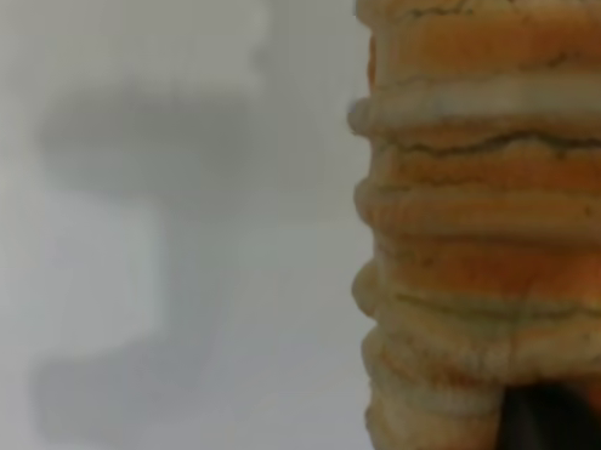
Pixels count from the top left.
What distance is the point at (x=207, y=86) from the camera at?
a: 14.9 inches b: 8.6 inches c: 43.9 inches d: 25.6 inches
b

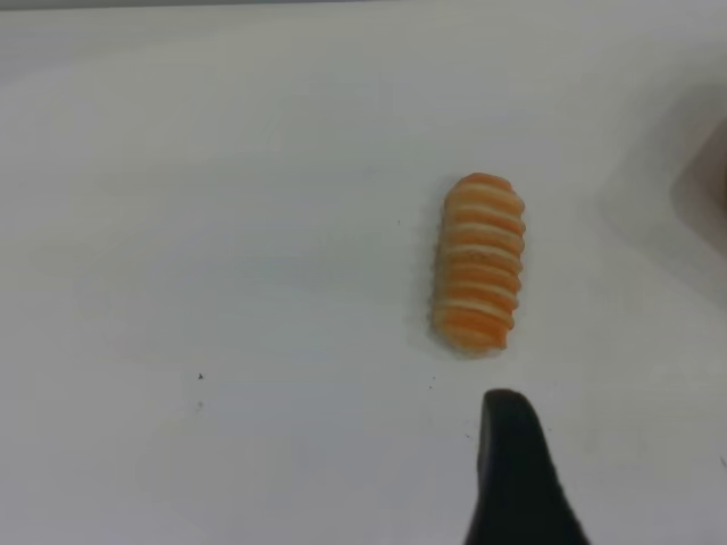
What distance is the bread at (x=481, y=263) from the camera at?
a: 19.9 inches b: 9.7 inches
a

